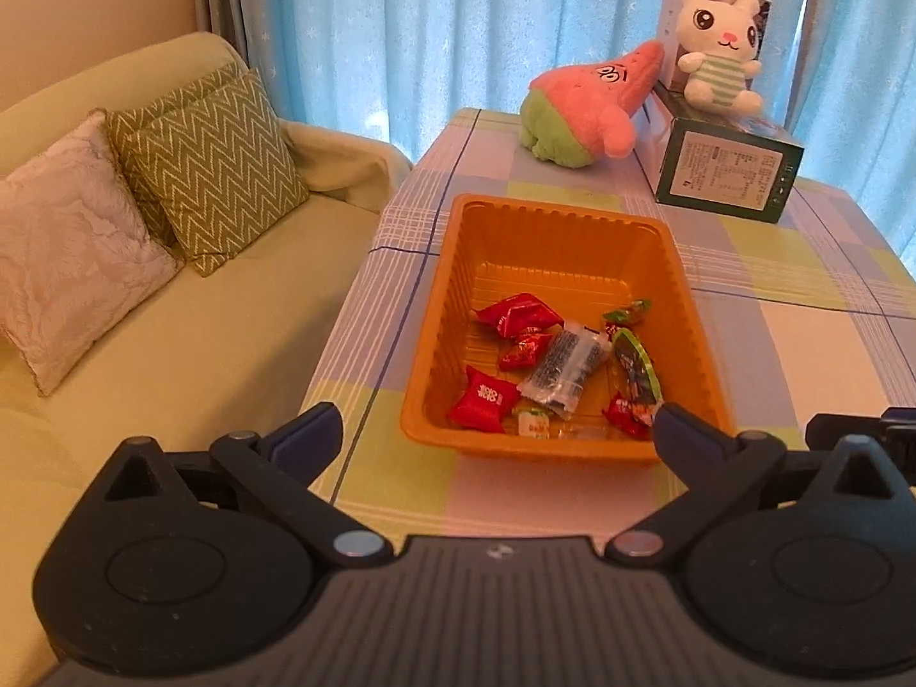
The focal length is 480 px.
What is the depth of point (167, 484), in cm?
6.5
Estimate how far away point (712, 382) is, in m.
0.32
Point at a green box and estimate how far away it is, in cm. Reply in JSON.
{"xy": [698, 159], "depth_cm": 58.2}
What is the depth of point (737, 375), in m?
0.41
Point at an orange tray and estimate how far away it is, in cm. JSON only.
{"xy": [584, 260], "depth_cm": 48.4}
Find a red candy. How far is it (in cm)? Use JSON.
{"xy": [488, 399], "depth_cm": 33.3}
